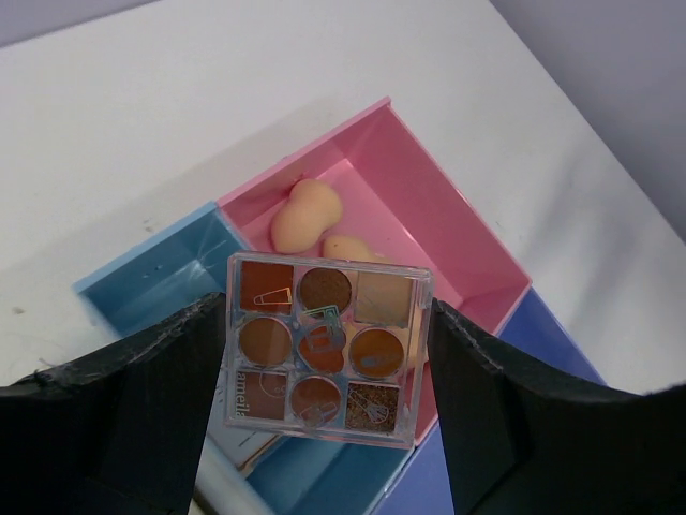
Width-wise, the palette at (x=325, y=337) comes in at 0.07 m.
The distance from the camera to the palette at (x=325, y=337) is 0.15 m.
